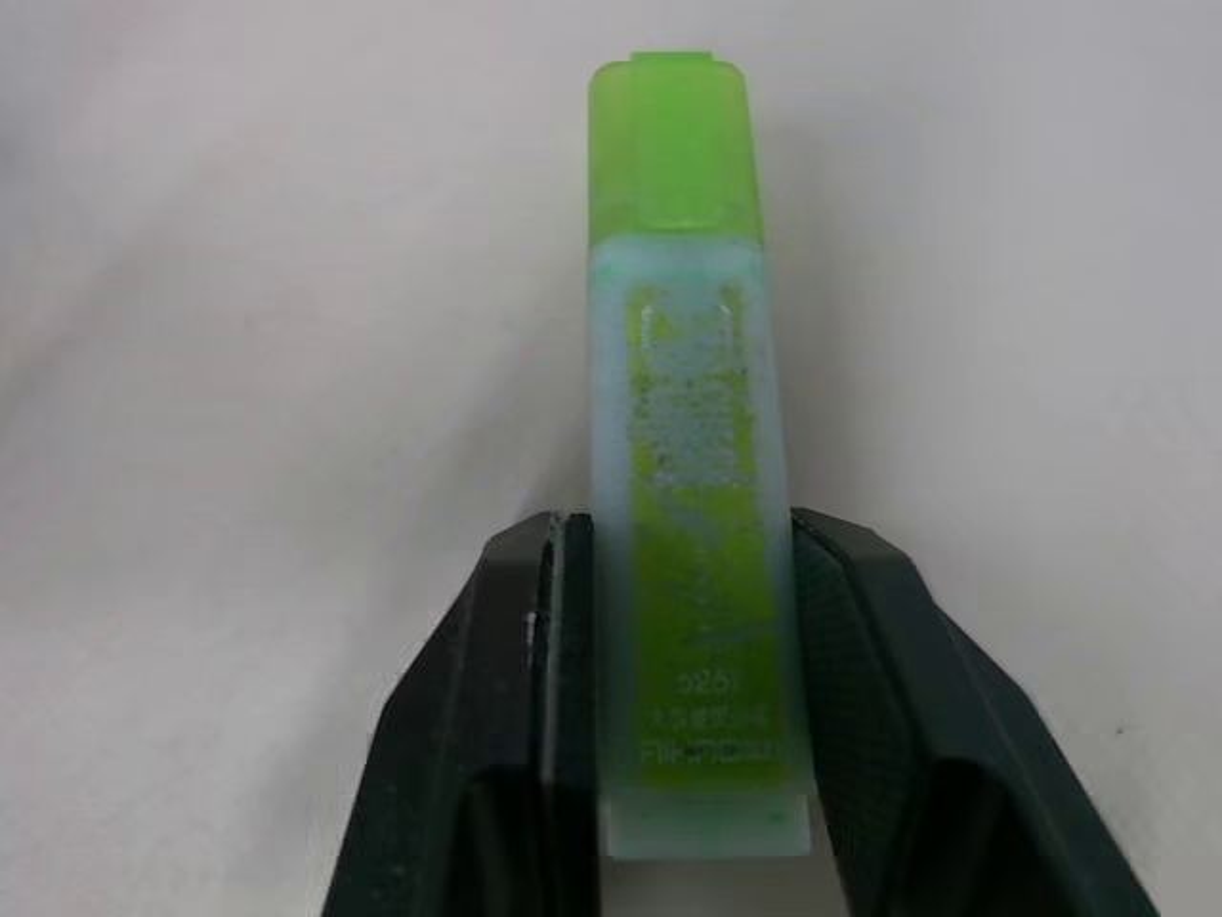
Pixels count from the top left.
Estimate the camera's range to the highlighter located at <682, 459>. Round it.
9 centimetres
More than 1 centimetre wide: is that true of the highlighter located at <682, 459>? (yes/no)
yes
